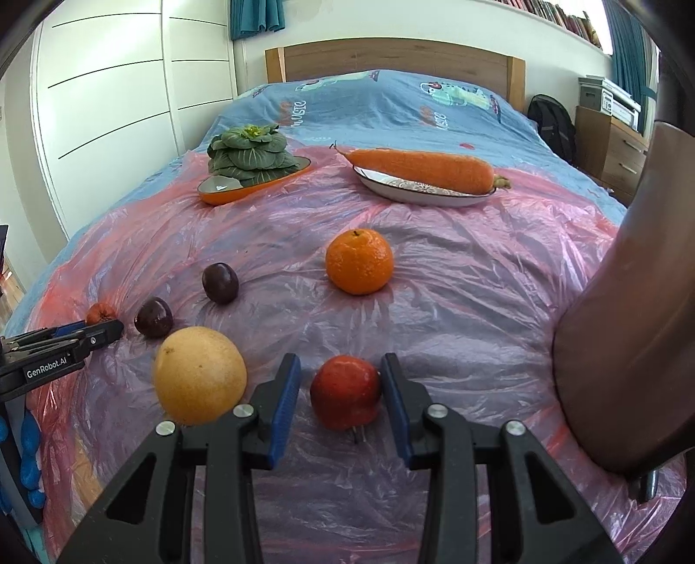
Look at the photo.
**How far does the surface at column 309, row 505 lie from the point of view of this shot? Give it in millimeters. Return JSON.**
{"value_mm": 82}

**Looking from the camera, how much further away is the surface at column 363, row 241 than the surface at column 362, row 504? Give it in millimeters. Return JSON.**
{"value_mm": 80}

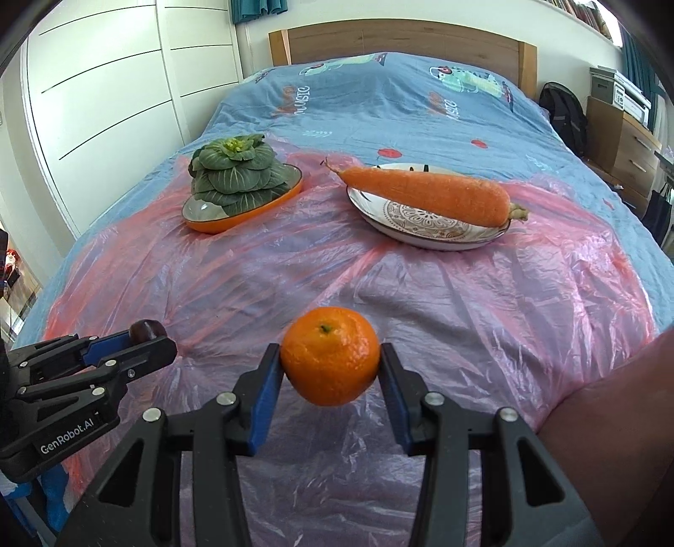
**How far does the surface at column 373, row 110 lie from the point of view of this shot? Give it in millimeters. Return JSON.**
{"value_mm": 659}

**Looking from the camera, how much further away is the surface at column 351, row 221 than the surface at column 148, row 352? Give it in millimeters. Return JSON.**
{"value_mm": 134}

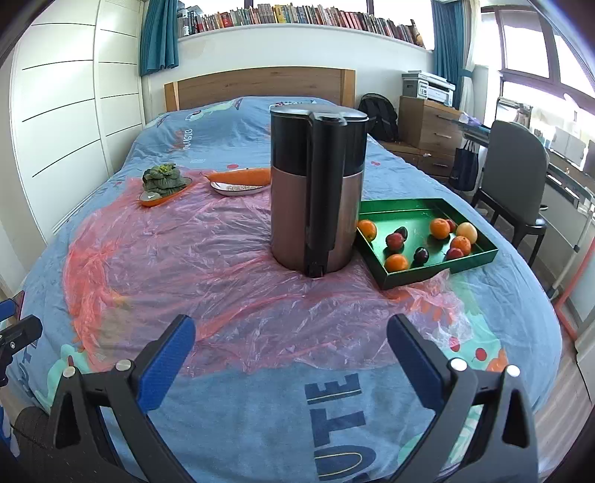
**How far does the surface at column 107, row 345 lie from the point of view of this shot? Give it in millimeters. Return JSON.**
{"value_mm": 222}

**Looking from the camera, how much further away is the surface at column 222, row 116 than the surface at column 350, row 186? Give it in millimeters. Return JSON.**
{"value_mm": 814}

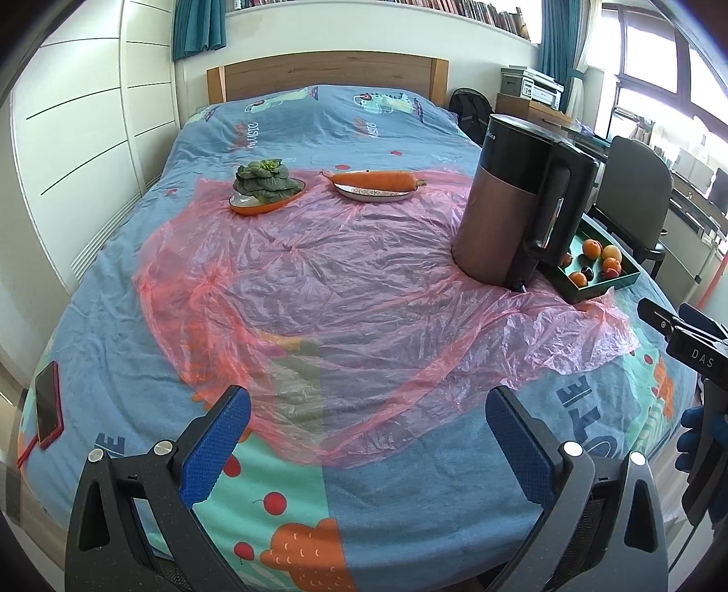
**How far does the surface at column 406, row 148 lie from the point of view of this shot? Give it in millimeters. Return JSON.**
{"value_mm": 914}

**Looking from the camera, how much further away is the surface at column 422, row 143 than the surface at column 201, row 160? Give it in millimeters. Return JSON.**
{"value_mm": 141}

